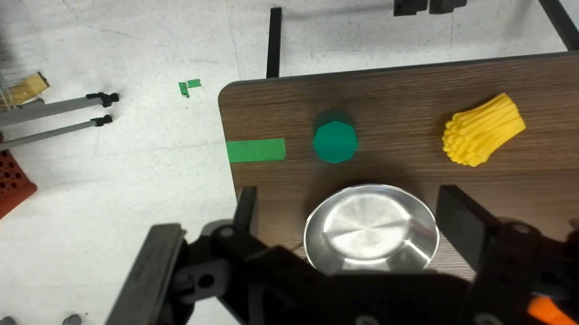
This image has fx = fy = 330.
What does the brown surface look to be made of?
Wood or wood-effect laminate

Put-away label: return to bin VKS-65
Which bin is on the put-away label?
VKS-65

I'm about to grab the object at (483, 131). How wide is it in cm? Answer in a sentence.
The breadth of the object at (483, 131) is about 4.3 centimetres.

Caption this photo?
Robot gripper above a tabletop with objects

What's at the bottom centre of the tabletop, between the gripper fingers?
A shiny round metal pan

